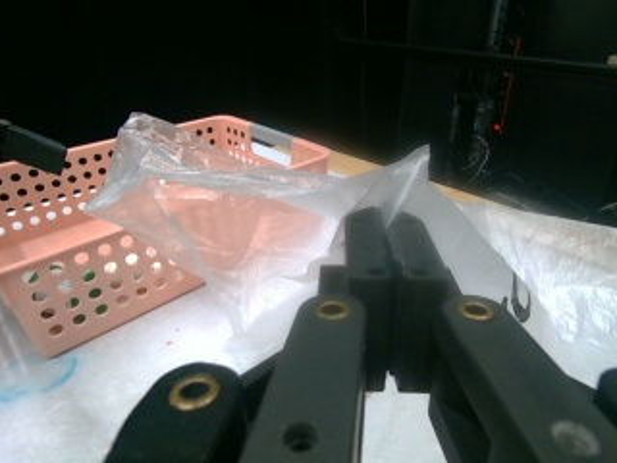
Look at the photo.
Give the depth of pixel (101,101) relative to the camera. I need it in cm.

113.4

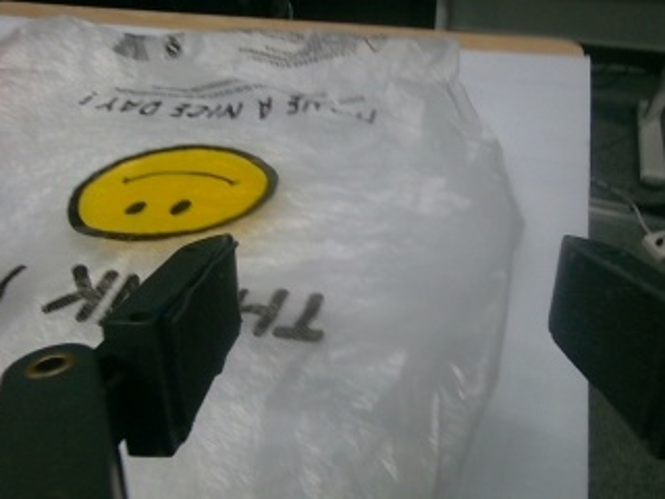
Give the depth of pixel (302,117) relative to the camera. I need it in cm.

29.4

